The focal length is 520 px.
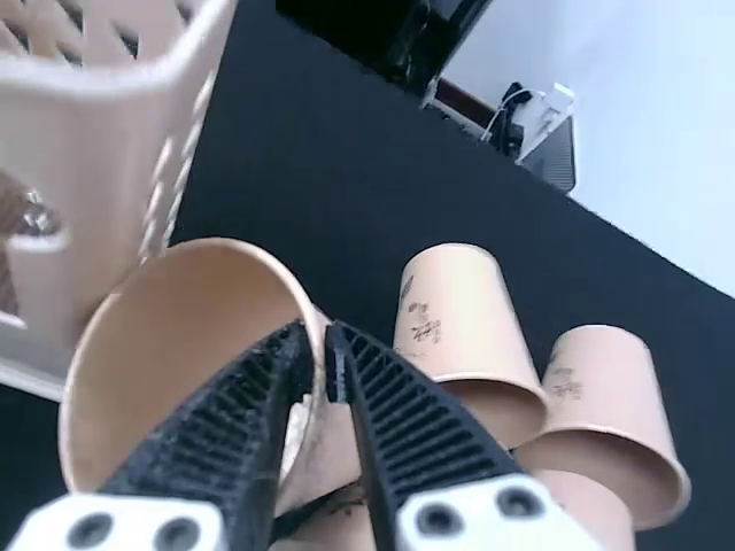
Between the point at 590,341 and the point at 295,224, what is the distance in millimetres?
173

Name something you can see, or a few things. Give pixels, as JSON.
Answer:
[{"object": "cup", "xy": [172, 333]}]

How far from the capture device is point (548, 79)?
4.739ft

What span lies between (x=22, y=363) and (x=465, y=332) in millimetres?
171

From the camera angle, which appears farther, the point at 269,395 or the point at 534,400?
the point at 534,400

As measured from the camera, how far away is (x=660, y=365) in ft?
1.206

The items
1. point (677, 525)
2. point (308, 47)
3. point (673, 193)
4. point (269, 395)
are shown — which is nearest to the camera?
point (269, 395)

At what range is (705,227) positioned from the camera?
74.8 cm

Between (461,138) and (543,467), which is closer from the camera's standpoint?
(543,467)

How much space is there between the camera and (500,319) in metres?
0.229

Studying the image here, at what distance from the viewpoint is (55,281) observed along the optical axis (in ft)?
0.447

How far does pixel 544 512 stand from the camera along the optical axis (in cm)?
7.6

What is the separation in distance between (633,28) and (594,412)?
3.951ft

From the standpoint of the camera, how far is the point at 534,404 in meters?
0.221

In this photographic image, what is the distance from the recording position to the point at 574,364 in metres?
0.264

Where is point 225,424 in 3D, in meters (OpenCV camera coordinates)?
(-0.025, 0.028, 0.095)

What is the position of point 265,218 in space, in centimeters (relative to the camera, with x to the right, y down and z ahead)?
(-5.4, -2.8, 29.4)

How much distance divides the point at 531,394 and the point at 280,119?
0.761ft
